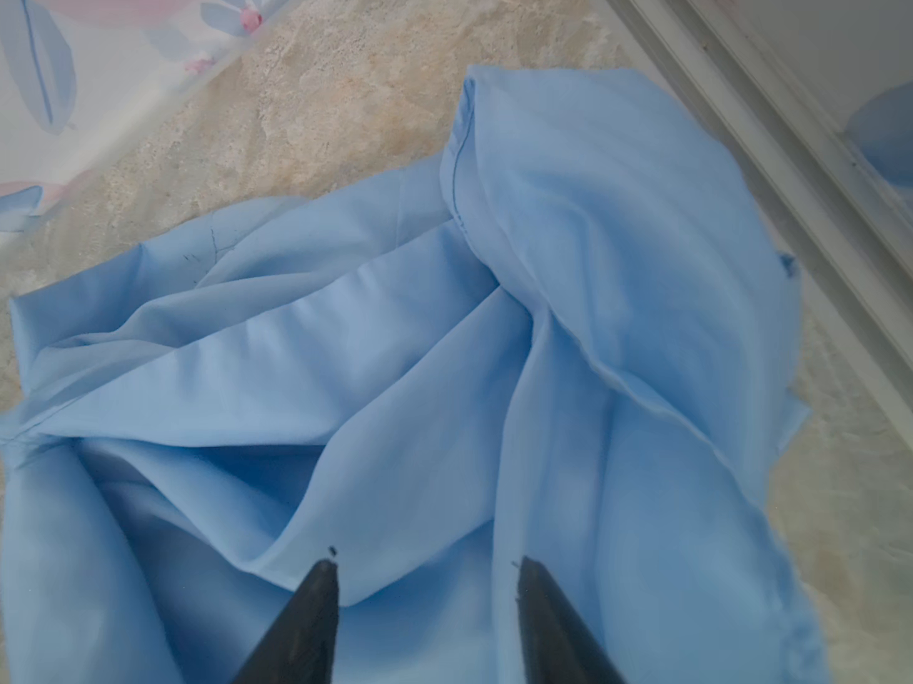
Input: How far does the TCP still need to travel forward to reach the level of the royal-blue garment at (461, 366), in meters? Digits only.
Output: 0.060
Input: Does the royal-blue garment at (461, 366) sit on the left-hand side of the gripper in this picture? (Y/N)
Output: N
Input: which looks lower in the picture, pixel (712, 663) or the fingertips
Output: pixel (712, 663)
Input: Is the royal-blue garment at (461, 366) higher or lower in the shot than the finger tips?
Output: higher
